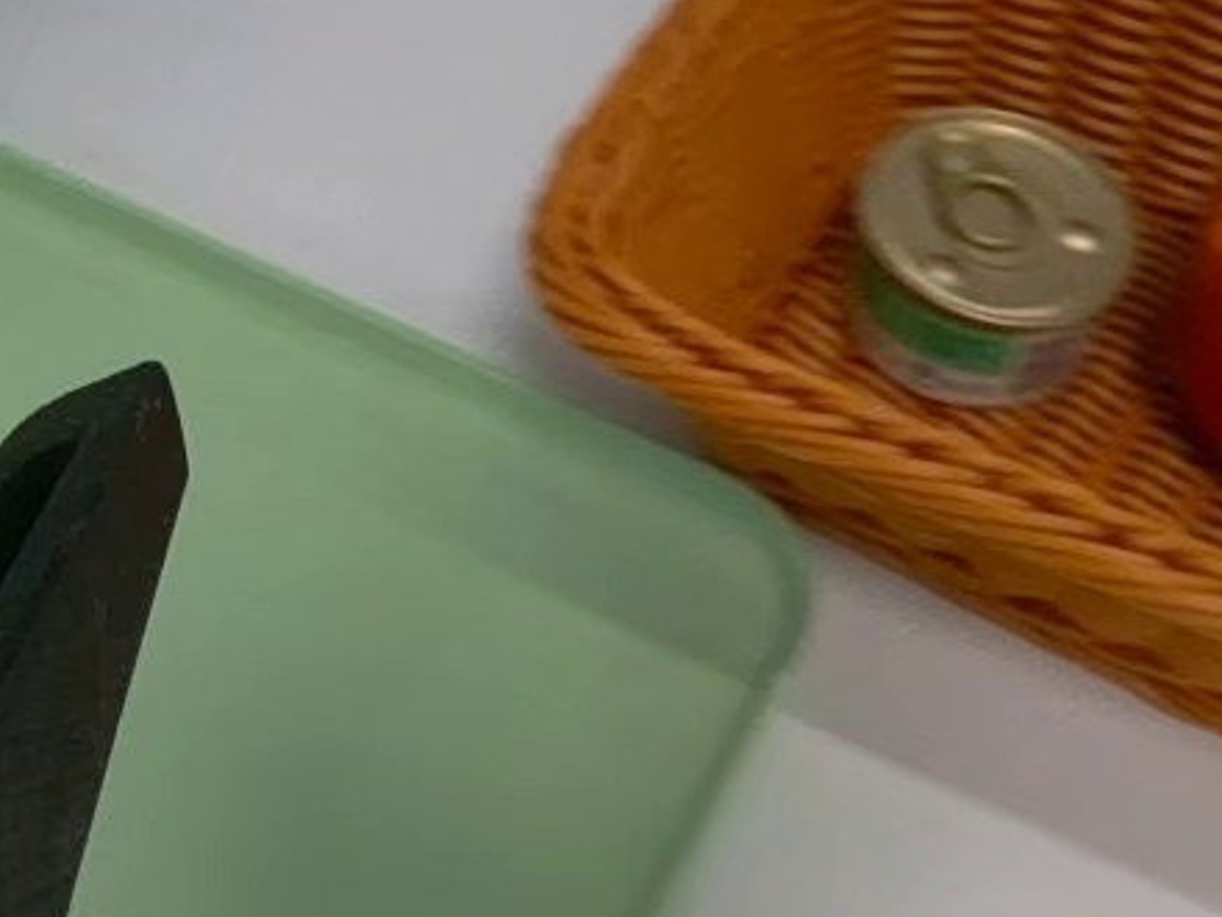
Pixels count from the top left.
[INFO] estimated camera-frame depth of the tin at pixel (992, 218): 42 centimeters
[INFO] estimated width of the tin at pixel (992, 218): 6 centimeters
